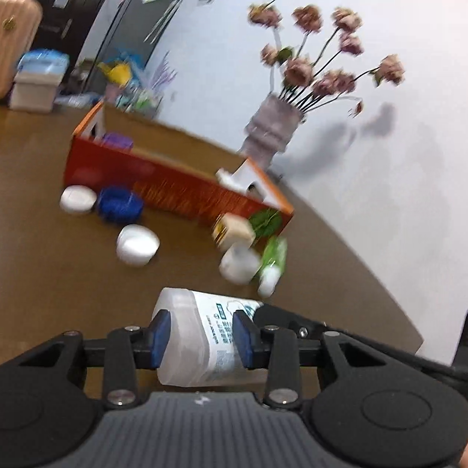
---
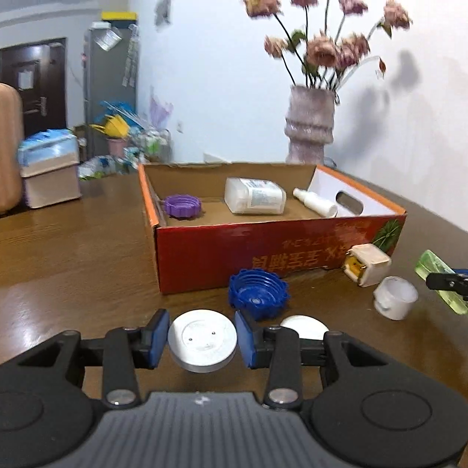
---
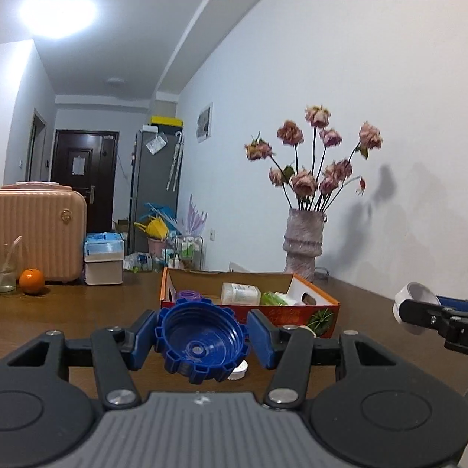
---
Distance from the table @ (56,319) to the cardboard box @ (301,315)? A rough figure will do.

44 centimetres.

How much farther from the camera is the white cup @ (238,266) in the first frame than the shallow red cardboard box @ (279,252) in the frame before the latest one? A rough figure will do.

5 centimetres.

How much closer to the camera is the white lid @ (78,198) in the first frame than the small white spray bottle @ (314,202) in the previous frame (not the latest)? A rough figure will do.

15 centimetres.

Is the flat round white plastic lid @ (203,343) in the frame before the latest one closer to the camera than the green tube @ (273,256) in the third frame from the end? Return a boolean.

True

